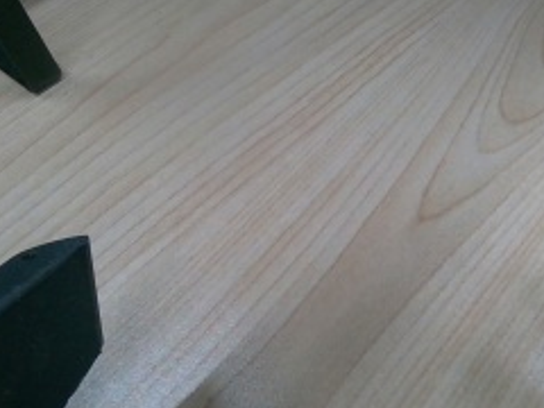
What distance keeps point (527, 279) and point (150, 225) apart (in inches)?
5.59

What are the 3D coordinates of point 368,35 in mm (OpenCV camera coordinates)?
(50, -87, 257)

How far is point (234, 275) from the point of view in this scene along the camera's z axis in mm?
182

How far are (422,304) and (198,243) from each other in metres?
0.087

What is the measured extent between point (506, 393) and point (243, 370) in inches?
3.24

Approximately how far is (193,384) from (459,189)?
123 millimetres

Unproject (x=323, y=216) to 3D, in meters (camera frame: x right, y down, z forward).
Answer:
(0.020, 0.005, 0.193)

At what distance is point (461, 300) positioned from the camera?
16.5cm

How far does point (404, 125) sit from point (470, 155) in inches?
1.22

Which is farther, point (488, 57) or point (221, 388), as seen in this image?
point (488, 57)

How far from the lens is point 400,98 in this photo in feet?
0.742

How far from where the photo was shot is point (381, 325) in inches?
6.43

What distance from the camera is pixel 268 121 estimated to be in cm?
22.8

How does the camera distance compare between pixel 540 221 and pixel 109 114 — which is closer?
pixel 540 221

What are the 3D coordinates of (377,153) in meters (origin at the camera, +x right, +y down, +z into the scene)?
(0.045, -0.021, 0.208)

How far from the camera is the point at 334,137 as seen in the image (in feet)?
0.711

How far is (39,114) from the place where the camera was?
0.252 metres

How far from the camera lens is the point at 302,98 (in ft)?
0.768

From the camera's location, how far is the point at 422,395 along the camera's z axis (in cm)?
14.8

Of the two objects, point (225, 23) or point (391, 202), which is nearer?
point (391, 202)

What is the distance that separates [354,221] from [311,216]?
17 millimetres
